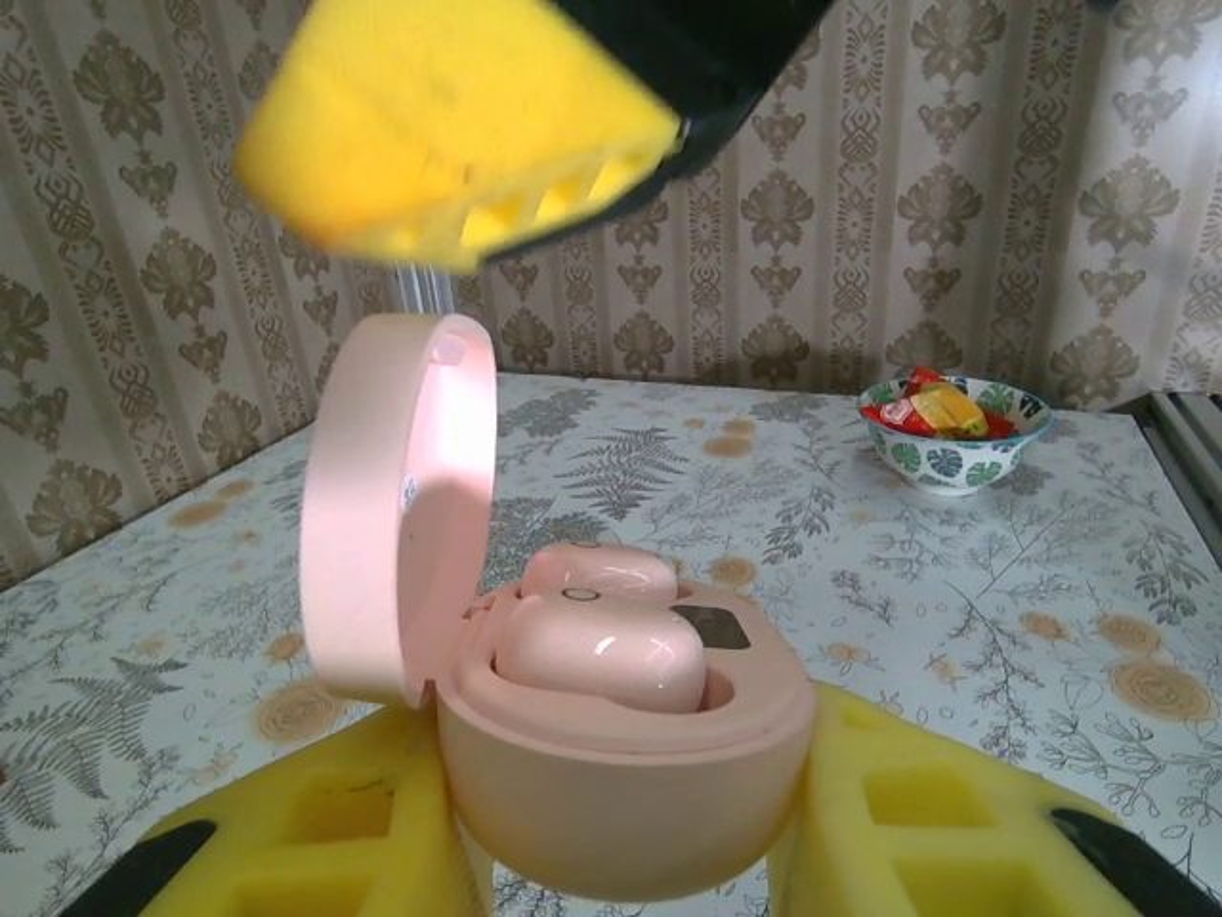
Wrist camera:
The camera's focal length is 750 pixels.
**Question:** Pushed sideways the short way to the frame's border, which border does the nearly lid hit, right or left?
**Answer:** Left

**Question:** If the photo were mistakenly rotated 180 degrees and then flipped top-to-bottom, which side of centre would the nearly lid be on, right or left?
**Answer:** Right

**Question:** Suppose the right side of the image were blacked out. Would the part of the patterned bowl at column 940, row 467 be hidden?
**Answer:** Yes

